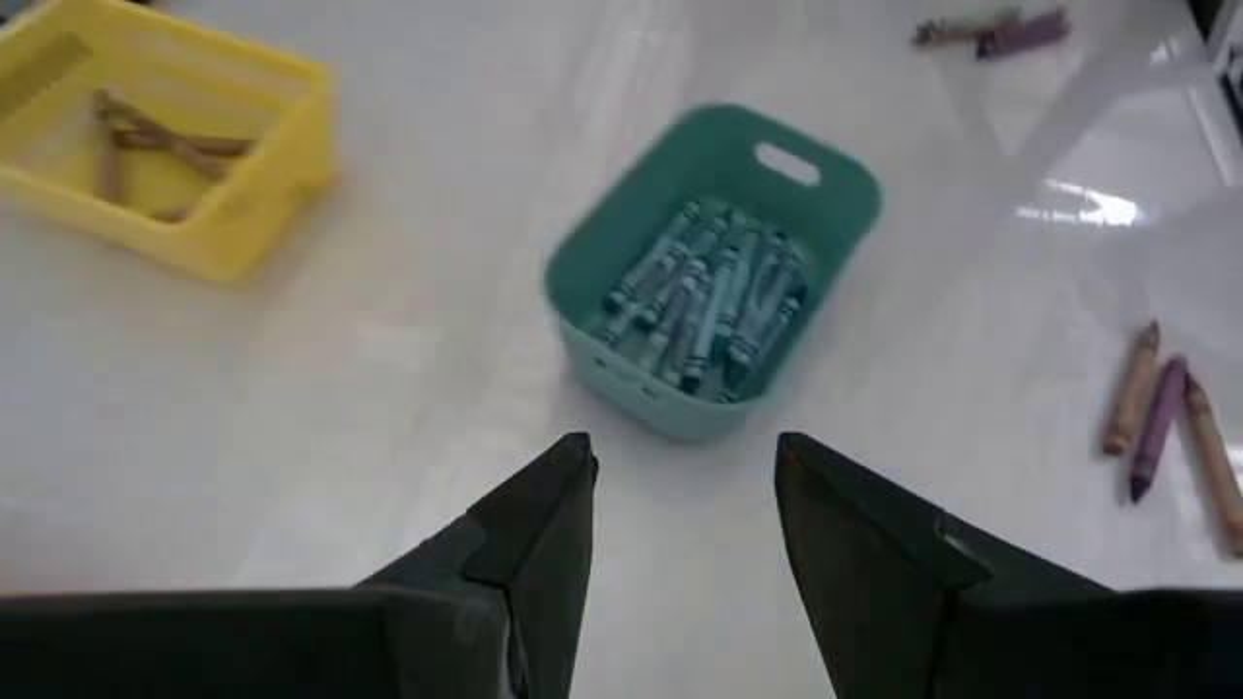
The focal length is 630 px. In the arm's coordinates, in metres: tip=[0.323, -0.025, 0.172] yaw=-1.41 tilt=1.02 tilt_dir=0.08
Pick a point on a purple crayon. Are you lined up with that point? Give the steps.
Purple crayon: at (1168, 397)
Going straight down, the gripper lands at: (605, 664)
Offset right in the image ≈ 0.274 m
Offset up in the image ≈ 0.121 m
Image right, in the arm's axes = (cos(yaw), sin(yaw)) = (cos(-1.41), sin(-1.41)) = (0.160, -0.987)
Image up, in the arm's axes = (-sin(yaw), cos(yaw)) = (0.987, 0.160)
Move = offset right × image right + offset up × image up = 0.274 × (0.160, -0.987) + 0.121 × (0.987, 0.160) = (0.163, -0.251) m
Target = tip + move = (0.323, -0.025) + (0.163, -0.251) = (0.486, -0.276) m
Length of the move = √(0.163² + (-0.251)²) = 0.299 m
Lined up (within 0.02 m)? 0.299 ≥ 0.02, so no
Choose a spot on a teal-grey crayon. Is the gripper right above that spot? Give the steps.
Teal-grey crayon: at (618, 294)
Going straight down, the gripper lands at: (605, 664)
Offset right in the image ≈ 0.000 m
Offset up in the image ≈ 0.159 m
Image right, in the arm's axes = (cos(yaw), sin(yaw)) = (cos(-1.41), sin(-1.41)) = (0.160, -0.987)
Image up, in the arm's axes = (-sin(yaw), cos(yaw)) = (0.987, 0.160)
Move = offset right × image right + offset up × image up = 0.000 × (0.160, -0.987) + 0.159 × (0.987, 0.160) = (0.157, 0.025) m
Target = tip + move = (0.323, -0.025) + (0.157, 0.025) = (0.480, 0.000) m
Length of the move = √(0.157² + 0.025²) = 0.159 m
Lined up (within 0.02 m)? 0.159 ≥ 0.02, so no
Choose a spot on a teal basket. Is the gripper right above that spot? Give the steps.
Teal basket: at (808, 191)
Going straight down, the gripper lands at: (605, 664)
Offset right in the image ≈ 0.094 m
Offset up in the image ≈ 0.212 m
Image right, in the arm's axes = (cos(yaw), sin(yaw)) = (cos(-1.41), sin(-1.41)) = (0.160, -0.987)
Image up, in the arm's axes = (-sin(yaw), cos(yaw)) = (0.987, 0.160)
Move = offset right × image right + offset up × image up = 0.094 × (0.160, -0.987) + 0.212 × (0.987, 0.160) = (0.224, -0.059) m
Target = tip + move = (0.323, -0.025) + (0.224, -0.059) = (0.547, -0.084) m
Length of the move = √(0.224² + (-0.059)²) = 0.232 m
Lined up (within 0.02 m)? 0.232 ≥ 0.02, so no
